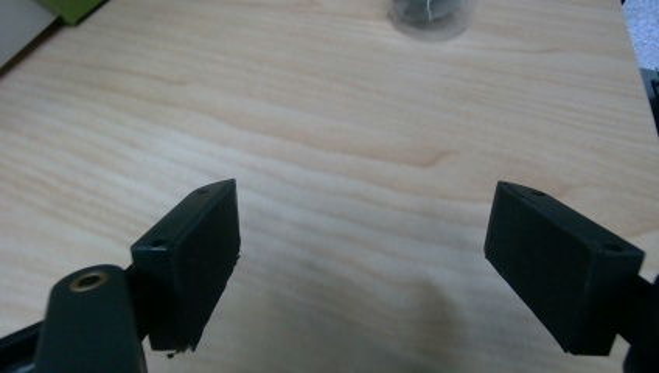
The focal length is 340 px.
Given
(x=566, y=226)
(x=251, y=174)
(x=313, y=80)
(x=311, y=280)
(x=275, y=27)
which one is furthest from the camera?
(x=275, y=27)

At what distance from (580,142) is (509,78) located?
4.8 cm

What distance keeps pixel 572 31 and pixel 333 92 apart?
0.509 ft

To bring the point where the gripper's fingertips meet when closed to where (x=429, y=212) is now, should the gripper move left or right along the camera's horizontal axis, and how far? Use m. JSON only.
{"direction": "right", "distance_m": 0.031}

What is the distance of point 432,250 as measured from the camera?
12.5cm

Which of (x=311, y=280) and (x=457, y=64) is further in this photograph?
(x=457, y=64)

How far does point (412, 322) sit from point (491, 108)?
112 mm

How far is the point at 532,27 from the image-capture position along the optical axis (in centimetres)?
20.4

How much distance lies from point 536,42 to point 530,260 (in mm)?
171

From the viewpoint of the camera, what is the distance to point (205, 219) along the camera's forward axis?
0.249ft

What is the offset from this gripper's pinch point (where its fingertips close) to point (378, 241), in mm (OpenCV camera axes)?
(10, 14, 14)

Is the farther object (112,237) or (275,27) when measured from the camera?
(275,27)

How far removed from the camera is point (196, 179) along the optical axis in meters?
0.140

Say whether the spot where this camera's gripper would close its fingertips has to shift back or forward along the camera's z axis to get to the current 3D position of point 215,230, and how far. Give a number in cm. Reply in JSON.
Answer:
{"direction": "back", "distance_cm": 3.2}

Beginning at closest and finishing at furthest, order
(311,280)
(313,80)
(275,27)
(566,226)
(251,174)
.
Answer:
(566,226) < (311,280) < (251,174) < (313,80) < (275,27)

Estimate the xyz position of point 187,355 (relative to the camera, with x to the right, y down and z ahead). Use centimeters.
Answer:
(-4.4, 5.3, 10.5)

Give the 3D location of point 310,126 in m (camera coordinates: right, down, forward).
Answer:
(-0.009, -0.028, 0.157)

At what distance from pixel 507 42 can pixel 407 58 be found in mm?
62

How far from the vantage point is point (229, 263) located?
0.088 meters

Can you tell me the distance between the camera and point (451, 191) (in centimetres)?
13.9

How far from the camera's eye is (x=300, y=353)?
10.6cm

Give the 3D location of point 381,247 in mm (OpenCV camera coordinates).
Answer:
(19, 23, 125)

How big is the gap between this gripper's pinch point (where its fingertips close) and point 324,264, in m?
0.026

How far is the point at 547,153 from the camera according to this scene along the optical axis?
0.494 feet

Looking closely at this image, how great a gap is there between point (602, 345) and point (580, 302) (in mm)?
11

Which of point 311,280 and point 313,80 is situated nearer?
point 311,280

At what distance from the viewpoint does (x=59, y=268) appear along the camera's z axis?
0.119 meters
